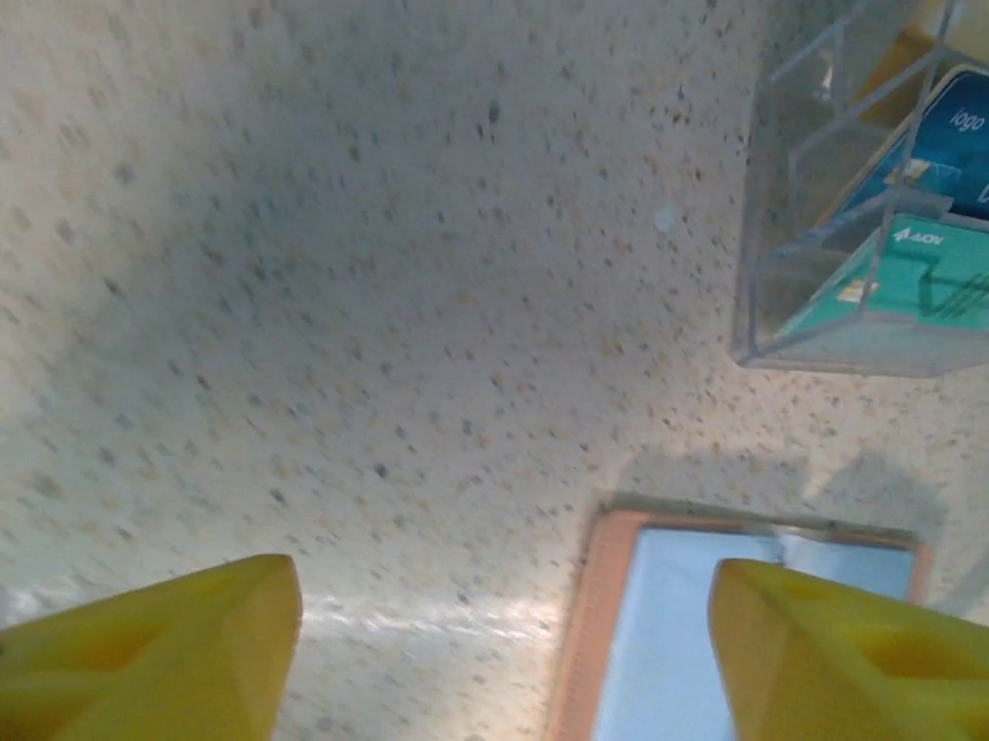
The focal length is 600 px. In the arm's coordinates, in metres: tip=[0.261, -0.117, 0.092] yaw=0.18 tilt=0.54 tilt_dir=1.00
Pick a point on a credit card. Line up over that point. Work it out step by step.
Credit card: pixel (949, 158)
Going straight down, the gripper lands at: (392, 468)
Error right in the picture: about 0.151 m
Error up in the picture: about 0.087 m
Picture right, in the arm's axes = (cos(yaw), sin(yaw)) = (cos(0.18), sin(0.18)) = (0.984, 0.179)
Picture up, in the arm's axes = (-sin(yaw), cos(yaw)) = (-0.179, 0.984)
Move = error right * picture right + error up * picture up = 0.151 * (0.984, 0.179) + 0.087 * (-0.179, 0.984) = (0.133, 0.113) m
New position = tip + move = (0.261, -0.117) + (0.133, 0.113) = (0.394, -0.004) m
Length of the move = sqrt(0.133^2 + 0.113^2) = 0.175 m
Lined up before moving (within 0.02 m)? 0.175 >= 0.02, so no
